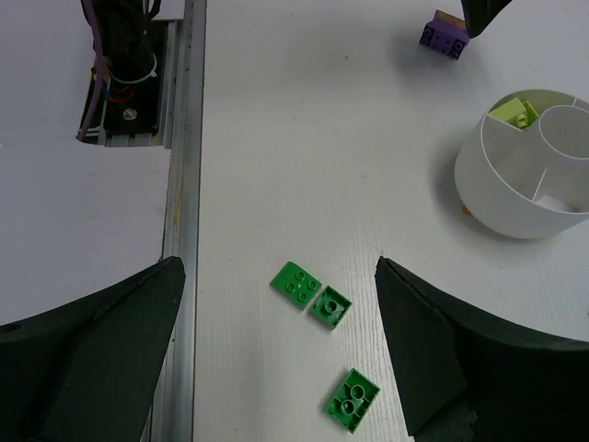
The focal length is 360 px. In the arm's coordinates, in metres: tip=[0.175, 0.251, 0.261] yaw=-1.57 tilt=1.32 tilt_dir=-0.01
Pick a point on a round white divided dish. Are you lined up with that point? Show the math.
Round white divided dish: at (522, 180)
Spot straight below the gripper: (283, 342)
Offset right in the image ≈ 0.248 m
Offset up in the image ≈ 0.154 m
Image right, in the arm's axes = (cos(yaw), sin(yaw)) = (cos(-1.57), sin(-1.57)) = (0.001, -1.000)
Image up, in the arm's axes = (-sin(yaw), cos(yaw)) = (1.000, 0.001)
Move = offset right · image right + offset up · image up = 0.248 · (0.001, -1.000) + 0.154 · (1.000, 0.001) = (0.154, -0.248) m
Target = tip + move = (0.175, 0.251) + (0.154, -0.248) = (0.329, 0.003) m
Distance to move = √(0.154² + (-0.248)²) = 0.292 m
Lined up (within 0.02 m)? 0.292 ≥ 0.02, so no
